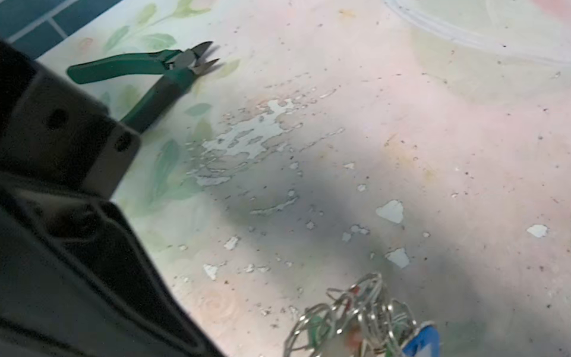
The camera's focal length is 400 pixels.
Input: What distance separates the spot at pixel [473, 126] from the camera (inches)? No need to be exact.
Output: 12
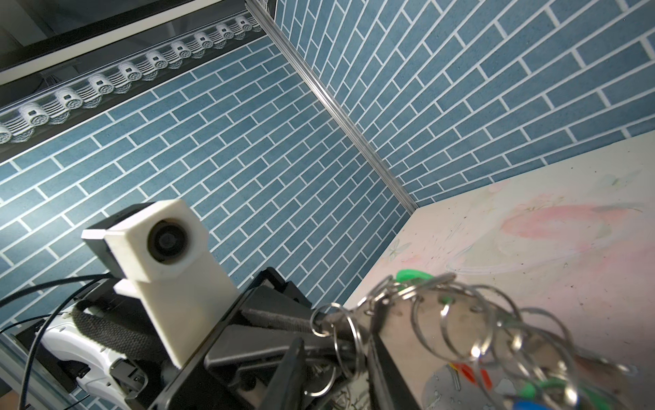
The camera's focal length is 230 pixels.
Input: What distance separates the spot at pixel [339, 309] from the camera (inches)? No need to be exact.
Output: 4
